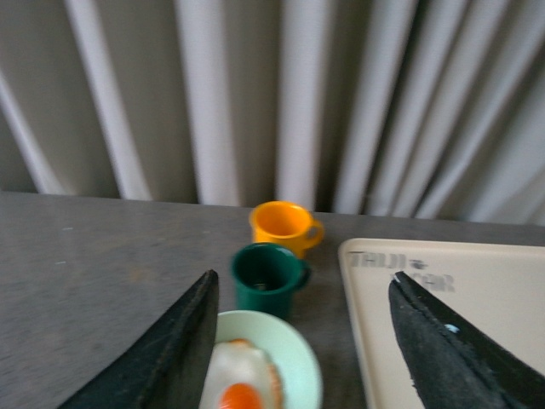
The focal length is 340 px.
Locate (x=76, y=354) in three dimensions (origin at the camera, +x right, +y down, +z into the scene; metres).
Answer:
(-0.197, 0.146, 0.339)

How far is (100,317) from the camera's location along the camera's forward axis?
378mm

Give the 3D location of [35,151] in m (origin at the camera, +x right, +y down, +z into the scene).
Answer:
(-0.357, -0.088, 0.508)

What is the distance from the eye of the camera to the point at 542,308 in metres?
0.420

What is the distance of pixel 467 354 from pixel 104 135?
0.579 meters

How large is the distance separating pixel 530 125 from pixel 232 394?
504 mm

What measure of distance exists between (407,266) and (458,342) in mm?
433

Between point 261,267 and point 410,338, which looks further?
point 261,267

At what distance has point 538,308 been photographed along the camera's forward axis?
1.374 ft

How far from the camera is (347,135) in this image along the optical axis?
0.494 meters

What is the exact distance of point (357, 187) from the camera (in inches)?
21.23

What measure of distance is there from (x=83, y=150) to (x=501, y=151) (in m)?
0.651

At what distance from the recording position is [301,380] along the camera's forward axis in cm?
29.0

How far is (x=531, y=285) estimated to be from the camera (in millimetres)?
452

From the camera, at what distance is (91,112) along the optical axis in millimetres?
514

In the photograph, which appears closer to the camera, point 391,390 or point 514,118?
point 391,390

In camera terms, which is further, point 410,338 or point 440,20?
point 440,20
